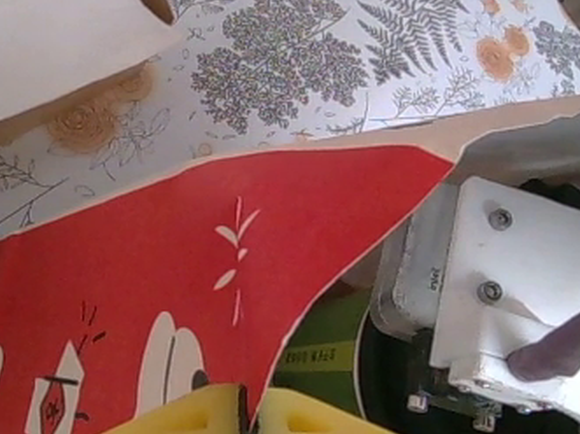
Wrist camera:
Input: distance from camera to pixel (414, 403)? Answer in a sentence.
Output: The distance between the camera and pixel (414, 403) comes out to 6.9 inches.
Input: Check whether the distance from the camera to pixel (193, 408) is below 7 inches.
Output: Yes.
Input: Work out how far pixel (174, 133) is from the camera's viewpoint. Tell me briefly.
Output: The camera sees pixel (174, 133) at a depth of 16.0 inches.
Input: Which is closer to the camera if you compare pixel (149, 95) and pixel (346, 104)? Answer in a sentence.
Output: In this photo, of pixel (149, 95) and pixel (346, 104), the one closer to the camera is pixel (149, 95).
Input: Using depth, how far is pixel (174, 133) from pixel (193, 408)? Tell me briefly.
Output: distance from pixel (174, 133) to pixel (193, 408) is roughly 13.2 inches
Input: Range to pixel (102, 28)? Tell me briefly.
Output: The depth of pixel (102, 28) is 13.3 inches.
